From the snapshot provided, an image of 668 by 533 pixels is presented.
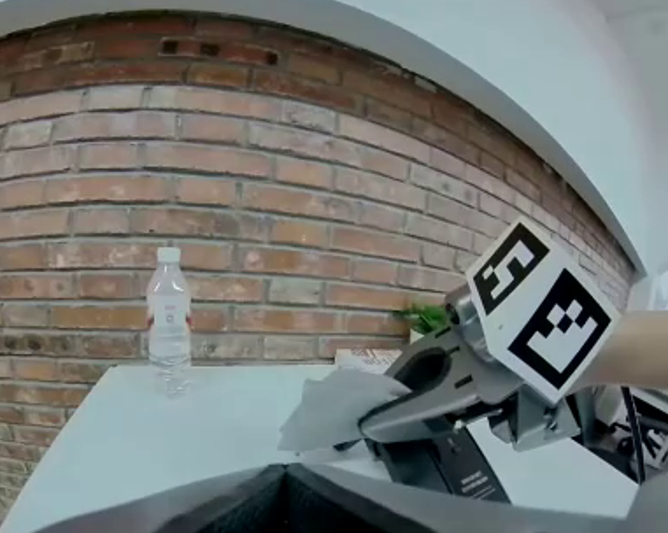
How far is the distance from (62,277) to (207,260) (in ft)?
0.931

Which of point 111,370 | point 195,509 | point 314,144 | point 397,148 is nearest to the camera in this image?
point 195,509

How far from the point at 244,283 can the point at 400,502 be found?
469mm

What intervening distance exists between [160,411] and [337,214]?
480 millimetres

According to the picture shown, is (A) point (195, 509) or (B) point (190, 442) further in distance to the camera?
(B) point (190, 442)

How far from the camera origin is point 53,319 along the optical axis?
0.324 metres

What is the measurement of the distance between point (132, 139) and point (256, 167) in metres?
0.233

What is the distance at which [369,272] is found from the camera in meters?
0.598

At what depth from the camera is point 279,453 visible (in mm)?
258

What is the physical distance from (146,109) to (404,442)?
635 mm

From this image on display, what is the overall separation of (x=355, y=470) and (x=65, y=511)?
0.309 meters

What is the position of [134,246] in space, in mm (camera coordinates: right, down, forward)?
(-348, -54, 398)

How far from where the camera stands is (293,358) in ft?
1.754

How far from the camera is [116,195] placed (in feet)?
1.252

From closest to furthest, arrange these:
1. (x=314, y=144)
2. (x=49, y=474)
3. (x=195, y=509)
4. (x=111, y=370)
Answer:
(x=195, y=509)
(x=49, y=474)
(x=111, y=370)
(x=314, y=144)

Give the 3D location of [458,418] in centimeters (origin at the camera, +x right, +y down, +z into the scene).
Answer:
(9.5, 10.3, 16.7)

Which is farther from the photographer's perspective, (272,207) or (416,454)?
(272,207)

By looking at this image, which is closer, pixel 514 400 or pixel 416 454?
pixel 514 400

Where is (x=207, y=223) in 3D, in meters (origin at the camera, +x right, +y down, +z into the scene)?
(-0.223, -0.086, 0.453)

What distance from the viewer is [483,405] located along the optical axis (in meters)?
0.162

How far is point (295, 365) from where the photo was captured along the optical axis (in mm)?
533

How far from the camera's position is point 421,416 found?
16.6cm

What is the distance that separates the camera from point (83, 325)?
0.352 metres
